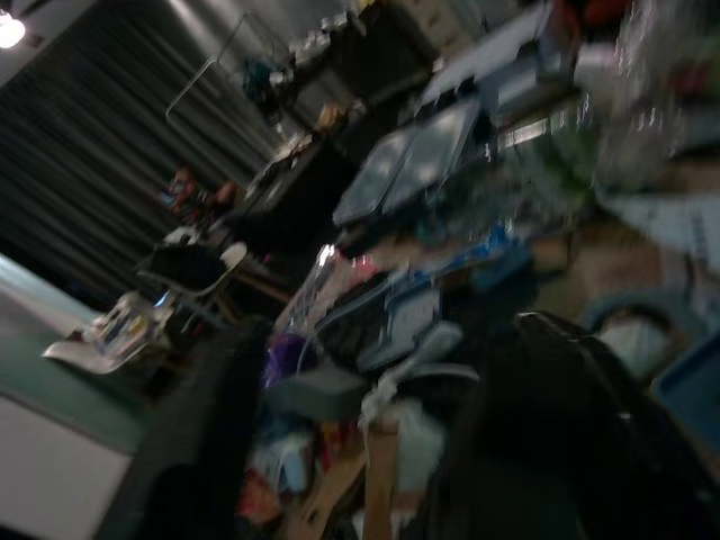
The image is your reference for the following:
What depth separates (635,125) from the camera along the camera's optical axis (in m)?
0.296

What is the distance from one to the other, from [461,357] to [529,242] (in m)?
0.120

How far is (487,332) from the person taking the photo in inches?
12.03

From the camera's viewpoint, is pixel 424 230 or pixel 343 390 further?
pixel 424 230

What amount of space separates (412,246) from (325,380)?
0.172 metres

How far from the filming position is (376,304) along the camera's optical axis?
39.7cm

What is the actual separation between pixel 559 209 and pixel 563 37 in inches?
9.83

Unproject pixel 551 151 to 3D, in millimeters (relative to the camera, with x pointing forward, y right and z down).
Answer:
(323, 133, -83)

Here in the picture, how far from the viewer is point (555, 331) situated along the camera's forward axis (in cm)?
9.1

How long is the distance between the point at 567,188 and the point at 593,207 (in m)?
0.023

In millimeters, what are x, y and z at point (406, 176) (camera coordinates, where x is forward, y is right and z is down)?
(510, 47, -103)

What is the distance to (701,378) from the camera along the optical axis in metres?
0.199

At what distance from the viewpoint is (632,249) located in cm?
28.5

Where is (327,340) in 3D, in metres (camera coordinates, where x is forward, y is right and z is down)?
(0.408, -0.032, 0.064)

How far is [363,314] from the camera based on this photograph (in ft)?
1.302

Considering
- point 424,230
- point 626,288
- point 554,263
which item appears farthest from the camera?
point 424,230

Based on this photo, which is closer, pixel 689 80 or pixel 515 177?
pixel 689 80

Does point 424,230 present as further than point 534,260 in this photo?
Yes

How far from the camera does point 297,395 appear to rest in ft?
1.255

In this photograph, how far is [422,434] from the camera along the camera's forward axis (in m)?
0.269

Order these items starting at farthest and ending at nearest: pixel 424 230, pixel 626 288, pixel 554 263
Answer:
1. pixel 424 230
2. pixel 554 263
3. pixel 626 288

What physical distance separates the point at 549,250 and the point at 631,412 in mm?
291
